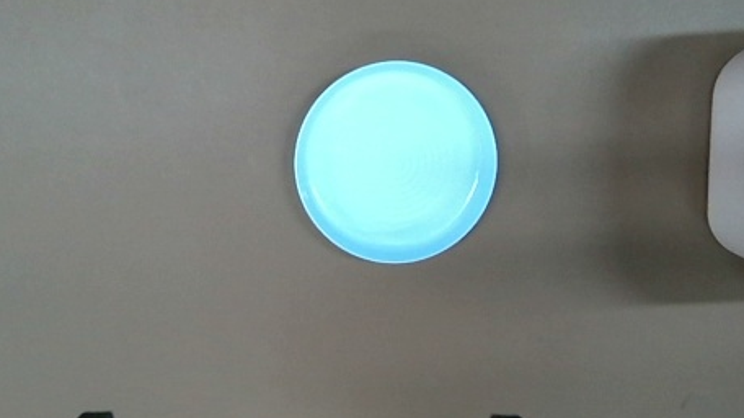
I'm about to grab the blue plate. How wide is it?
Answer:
186 millimetres.
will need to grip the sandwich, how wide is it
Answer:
I don't see any sandwich in this image.
